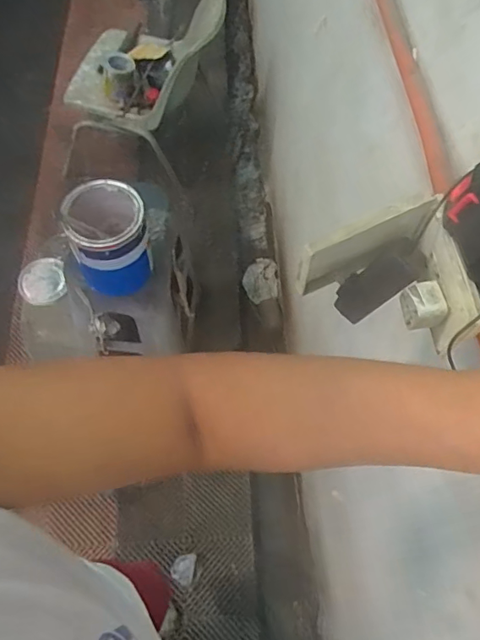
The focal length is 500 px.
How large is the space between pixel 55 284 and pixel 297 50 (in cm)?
91.0

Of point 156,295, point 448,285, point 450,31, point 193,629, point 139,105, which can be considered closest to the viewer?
point 448,285

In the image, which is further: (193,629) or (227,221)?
(227,221)

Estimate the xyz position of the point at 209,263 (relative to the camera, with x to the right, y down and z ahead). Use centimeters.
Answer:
(-11.8, -21.6, 192.4)

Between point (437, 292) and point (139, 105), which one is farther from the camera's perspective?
point (139, 105)

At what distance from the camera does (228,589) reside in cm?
141.0

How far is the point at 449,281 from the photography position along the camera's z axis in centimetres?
44.0

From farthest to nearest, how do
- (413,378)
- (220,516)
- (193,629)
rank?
(220,516) > (193,629) > (413,378)

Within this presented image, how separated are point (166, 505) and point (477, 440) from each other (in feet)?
4.34

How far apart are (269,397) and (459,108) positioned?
38.5 cm

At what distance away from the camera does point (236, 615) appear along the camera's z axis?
4.502ft

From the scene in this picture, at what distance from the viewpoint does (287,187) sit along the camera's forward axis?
5.884ft

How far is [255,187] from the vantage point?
2.38 meters

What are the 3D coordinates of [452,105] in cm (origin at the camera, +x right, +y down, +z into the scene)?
(22.6, -22.7, 53.2)

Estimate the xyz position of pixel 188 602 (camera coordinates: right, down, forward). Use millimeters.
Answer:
(-143, 777, 1376)

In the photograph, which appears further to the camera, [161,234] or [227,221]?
[227,221]

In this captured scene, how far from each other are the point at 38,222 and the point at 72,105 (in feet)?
1.42

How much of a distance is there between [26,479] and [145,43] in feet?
6.34

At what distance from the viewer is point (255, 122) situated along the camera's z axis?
238.1cm

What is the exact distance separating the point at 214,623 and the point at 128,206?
112.1 cm

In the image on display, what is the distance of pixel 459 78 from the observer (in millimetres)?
522

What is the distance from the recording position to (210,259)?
192.1 cm

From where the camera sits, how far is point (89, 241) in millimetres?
995
